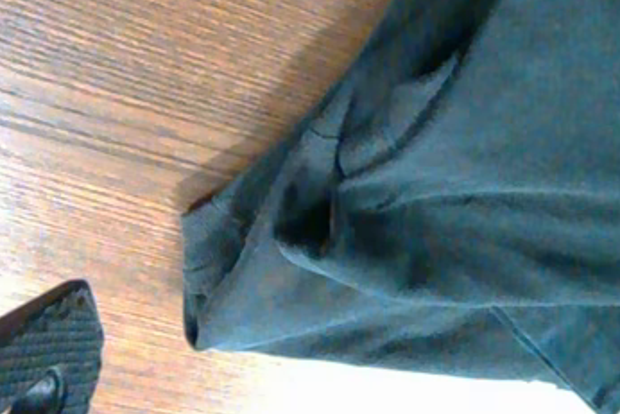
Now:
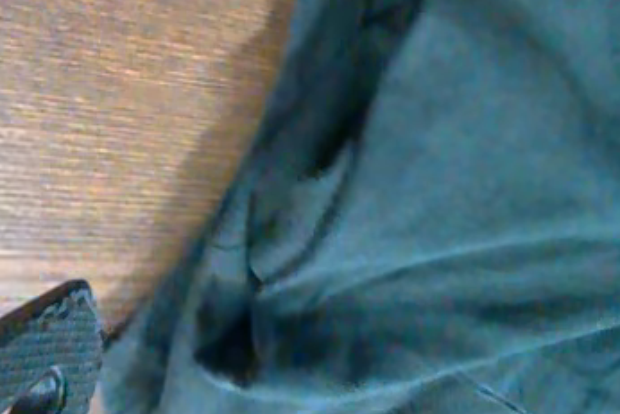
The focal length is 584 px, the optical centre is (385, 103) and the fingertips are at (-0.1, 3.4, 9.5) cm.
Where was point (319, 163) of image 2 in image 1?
[424, 70]
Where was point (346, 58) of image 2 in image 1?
out of view
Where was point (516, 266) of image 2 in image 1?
[579, 219]
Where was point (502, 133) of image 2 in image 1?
[595, 81]
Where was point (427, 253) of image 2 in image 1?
[499, 184]
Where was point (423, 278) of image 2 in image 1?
[490, 208]
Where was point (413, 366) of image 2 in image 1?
[466, 288]
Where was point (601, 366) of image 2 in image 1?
out of view
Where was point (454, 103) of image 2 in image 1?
[557, 39]
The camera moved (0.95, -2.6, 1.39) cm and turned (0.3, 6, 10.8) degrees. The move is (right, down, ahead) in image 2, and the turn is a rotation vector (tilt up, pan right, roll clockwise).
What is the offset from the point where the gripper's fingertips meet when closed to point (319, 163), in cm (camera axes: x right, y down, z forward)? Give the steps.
Same point in image 1: (424, 70)
Lens distortion: small
Corrected for the turn = (424, 70) rotated by (-0.3, -6, -10.8) degrees = (357, 72)
Shift in y = 72 - 163 = -91 px
Pixels from centre = 72 - 103 = -31 px
Depth = (focal length · move down - pixels from centre · move ahead) / shift = (584 · (-2.6) - (-31) · 1.39) / (-91) = (-1518.4 - (-43.09)) / (-91) = -1475.31 / (-91) = 16.2 cm
Right of the camera = (x - centre x) · depth / focal length = (319 - 385) · 16.2 / 584 = -1.8 cm
Down from the camera = (y - centre y) · depth / focal length = (163 - 103) · 16.2 / 584 = 1.7 cm
Offset = (right, down, depth) - fingertips = (-1.8, 1.7, 16.2) - (-0.1, 3.4, 9.5) = (-1.7, -1.7, 6.7) cm
If I closed now, would that point be between the fingertips? no
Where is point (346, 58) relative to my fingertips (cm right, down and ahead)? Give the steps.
Same point in image 1: out of view, so can't triangulate
Estimated depth ≈ 17.5 cm
Right of the camera = (x - centre x) · depth / focal length = (346 - 385) · 17.5 / 584 = -1.2 cm
Down from the camera = (y - centre y) · depth / focal length = (58 - 103) · 17.5 / 584 = -1.3 cm
Offset = (right, down, depth) - fingertips = (-1.2, -1.3, 17.5) - (-0.1, 3.4, 9.5) = (-1.1, -4.7, 8.0) cm
If I closed now, would that point be between the fingertips? no
